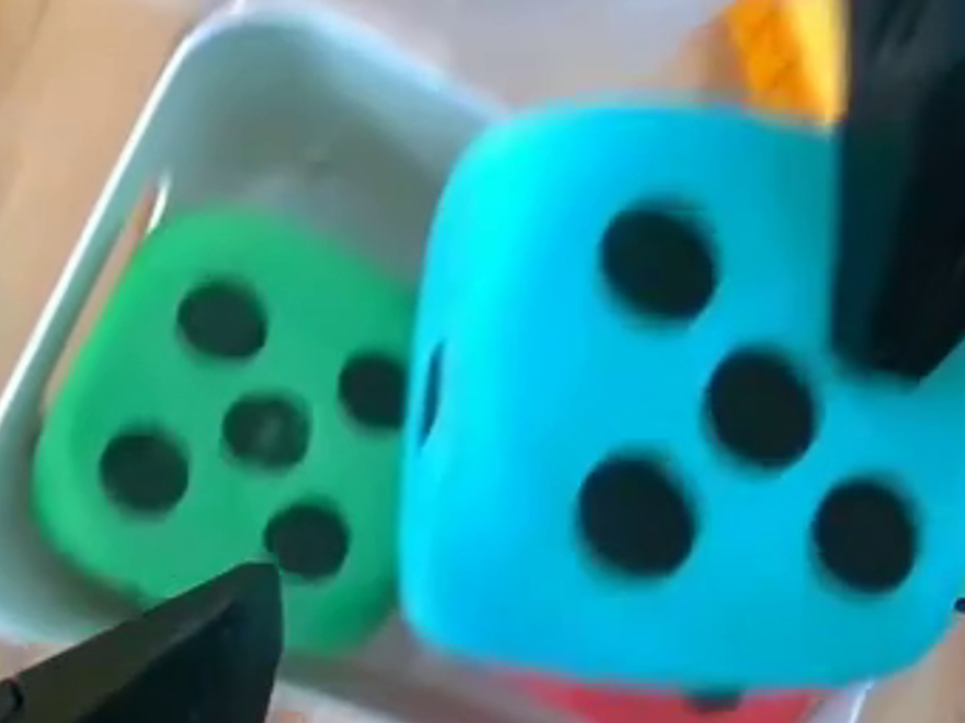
How far sideways must you move the gripper to be aligned with the teal die at pixel x=687, y=399? -> Right: 1.0 centimeters
the red die at pixel x=658, y=721 relative to the jaws, all three axes please -> Right: 1.6 centimeters, down: 7.2 centimeters, forward: 7.2 centimeters
Could you tell me how far to the left or right the bin at pixel x=1, y=530 is from the fingers? -> Left: 11.5 centimeters
how far ahead along the gripper direction is the green dotted die at pixel x=231, y=456 -> 7.2 centimeters
The gripper needs to line up with the green dotted die at pixel x=231, y=456; what side-to-side move does that take? -> Left: 7.1 centimeters
Question for the scene: gripper goes 3 centimeters ahead in its facing direction — is the bin at pixel x=1, y=530 still beyond it? -> Yes
The teal die at pixel x=687, y=399: how far in front of the fingers, along the direction the hand points? -> 2.4 centimeters
